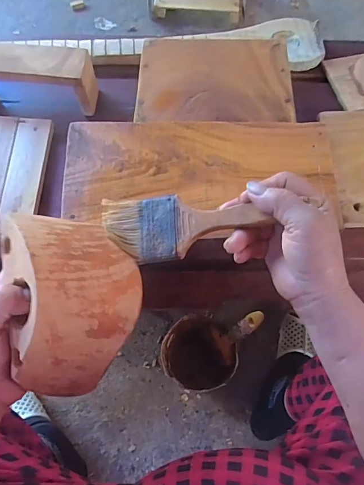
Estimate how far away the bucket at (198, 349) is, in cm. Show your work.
Endpoints: (159, 353), (237, 353)
Physical size ≈ 13.1 cm
Apparent size = 237 − 159 = 78 px
Focal length ≈ 370 px
Depth = focal length × physical size / apparent size = 370 × 13.1 / 78 = 62.1 cm
